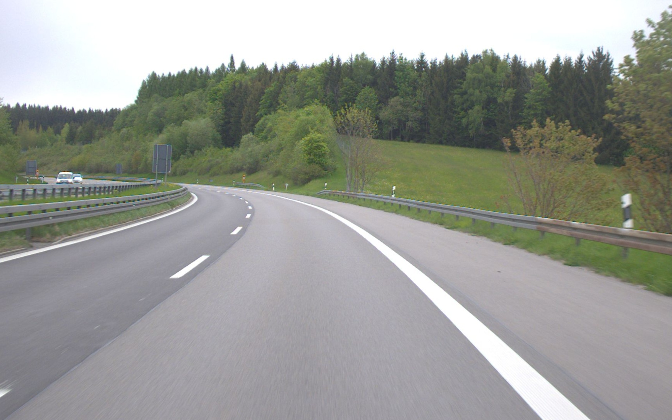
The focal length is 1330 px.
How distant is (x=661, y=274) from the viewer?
64.6 feet

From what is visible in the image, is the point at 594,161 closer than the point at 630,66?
No

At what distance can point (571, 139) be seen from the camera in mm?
62793

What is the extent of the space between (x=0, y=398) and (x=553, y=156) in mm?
57540

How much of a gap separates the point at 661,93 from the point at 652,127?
417 centimetres

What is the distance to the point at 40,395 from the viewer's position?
928cm

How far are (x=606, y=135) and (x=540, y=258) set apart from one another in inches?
1616

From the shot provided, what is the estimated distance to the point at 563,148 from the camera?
212 ft

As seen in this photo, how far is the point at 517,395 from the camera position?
9.35 meters

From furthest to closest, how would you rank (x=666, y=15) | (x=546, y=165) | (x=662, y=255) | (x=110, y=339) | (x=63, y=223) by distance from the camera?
(x=546, y=165) > (x=666, y=15) > (x=63, y=223) > (x=662, y=255) > (x=110, y=339)

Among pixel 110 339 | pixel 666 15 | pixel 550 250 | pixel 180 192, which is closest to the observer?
pixel 110 339

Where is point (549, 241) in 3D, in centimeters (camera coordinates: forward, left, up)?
(2957, -477, -70)

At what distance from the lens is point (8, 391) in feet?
31.1

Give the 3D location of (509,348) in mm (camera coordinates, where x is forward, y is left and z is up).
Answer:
(11930, -1560, -1235)

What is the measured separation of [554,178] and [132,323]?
166ft

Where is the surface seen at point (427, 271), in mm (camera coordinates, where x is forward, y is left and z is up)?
(21898, -1507, -1000)

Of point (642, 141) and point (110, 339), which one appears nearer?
point (110, 339)

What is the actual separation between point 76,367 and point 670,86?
1221 inches

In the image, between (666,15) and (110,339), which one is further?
(666,15)

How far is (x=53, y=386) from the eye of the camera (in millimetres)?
9763

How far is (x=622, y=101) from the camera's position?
42.1 meters

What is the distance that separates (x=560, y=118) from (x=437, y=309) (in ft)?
165

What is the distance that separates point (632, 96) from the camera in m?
41.1
